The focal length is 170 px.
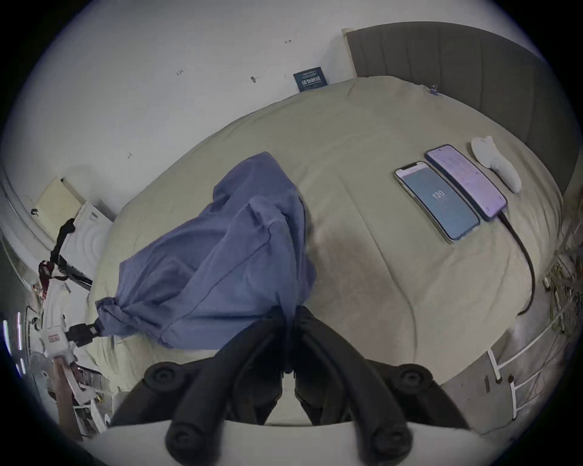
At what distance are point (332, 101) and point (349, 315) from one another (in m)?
0.62

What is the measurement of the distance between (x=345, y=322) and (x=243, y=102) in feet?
3.65

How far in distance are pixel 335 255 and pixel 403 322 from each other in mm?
108

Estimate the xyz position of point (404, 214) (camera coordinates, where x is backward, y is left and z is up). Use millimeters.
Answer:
(-190, -146, 25)

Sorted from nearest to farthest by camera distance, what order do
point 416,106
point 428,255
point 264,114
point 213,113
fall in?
point 428,255, point 416,106, point 264,114, point 213,113

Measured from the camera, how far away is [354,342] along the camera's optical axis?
5.50 inches

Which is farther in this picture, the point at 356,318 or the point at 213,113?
the point at 213,113

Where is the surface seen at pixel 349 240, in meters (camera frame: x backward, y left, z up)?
(-0.201, -0.071, -0.008)

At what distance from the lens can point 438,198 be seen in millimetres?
179

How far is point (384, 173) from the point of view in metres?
0.23

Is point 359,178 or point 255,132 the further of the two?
point 255,132

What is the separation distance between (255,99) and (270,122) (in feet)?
1.57

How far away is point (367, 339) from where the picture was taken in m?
0.14

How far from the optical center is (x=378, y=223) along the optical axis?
0.20m

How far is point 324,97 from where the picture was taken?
53.1 centimetres

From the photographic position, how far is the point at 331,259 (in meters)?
0.20

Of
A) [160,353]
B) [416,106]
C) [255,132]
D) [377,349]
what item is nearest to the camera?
[377,349]

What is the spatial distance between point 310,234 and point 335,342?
16.8 cm

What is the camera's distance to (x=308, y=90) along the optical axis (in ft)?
2.53

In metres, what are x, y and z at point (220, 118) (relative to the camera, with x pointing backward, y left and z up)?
(-0.824, 0.424, 0.683)

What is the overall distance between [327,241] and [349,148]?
0.20m

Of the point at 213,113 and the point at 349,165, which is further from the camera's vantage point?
the point at 213,113

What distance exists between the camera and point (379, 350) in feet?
0.41
